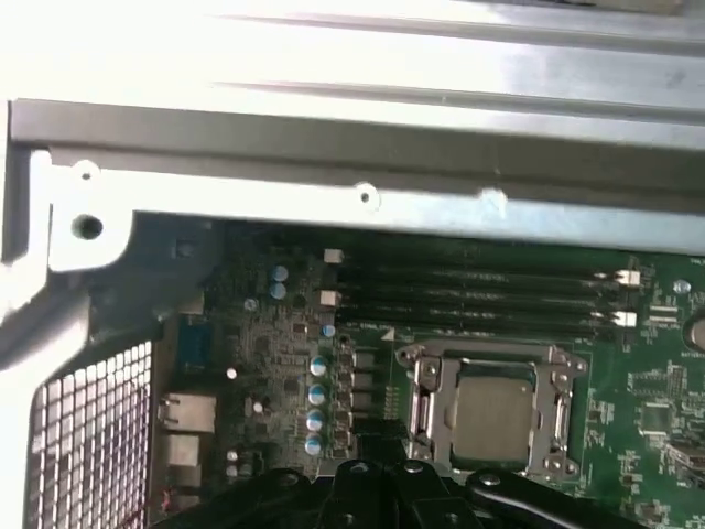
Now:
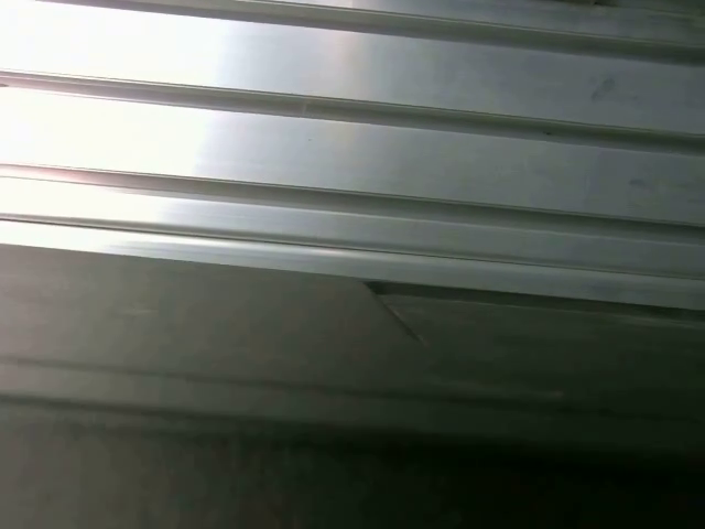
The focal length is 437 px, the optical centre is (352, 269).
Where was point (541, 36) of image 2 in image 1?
[626, 41]
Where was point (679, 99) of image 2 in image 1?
out of view
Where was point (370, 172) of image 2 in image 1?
hidden
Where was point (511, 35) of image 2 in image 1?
[604, 41]
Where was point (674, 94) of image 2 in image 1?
out of view
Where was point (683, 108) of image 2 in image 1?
out of view
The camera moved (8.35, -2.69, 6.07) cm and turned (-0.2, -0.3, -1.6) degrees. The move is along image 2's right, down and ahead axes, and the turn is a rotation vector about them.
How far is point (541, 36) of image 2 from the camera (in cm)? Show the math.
In image 1: (626, 41)
Lens distortion: small
Without the rotation = (626, 41) rotated by (0.2, 0.3, 1.6) degrees = (636, 46)
Parallax in x = 636 - 541 = 95 px
Pixels from centre = 636 - 352 = 284 px
Depth = (focal length * move right - pixels from centre * move ahead) / parallax = (437 * 8.35 - 284 * 6.07) / 95 = (3648.95 - 1723.88) / 95 = 1925.07 / 95 = 20.3 cm
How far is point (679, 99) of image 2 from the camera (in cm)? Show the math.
In image 1: out of view, so can't triangulate
Depth: about 19.9 cm
